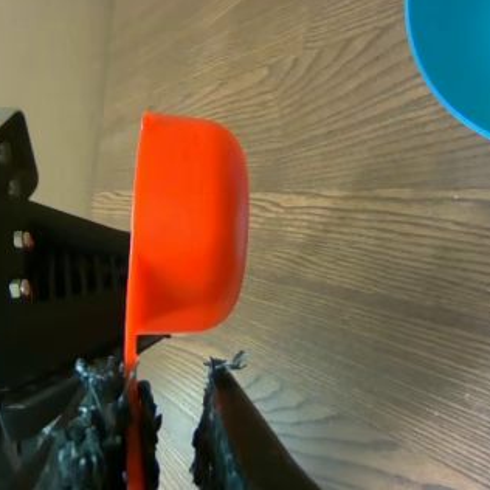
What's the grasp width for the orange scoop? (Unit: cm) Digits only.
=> 3.0
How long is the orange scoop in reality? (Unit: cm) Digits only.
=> 5.6
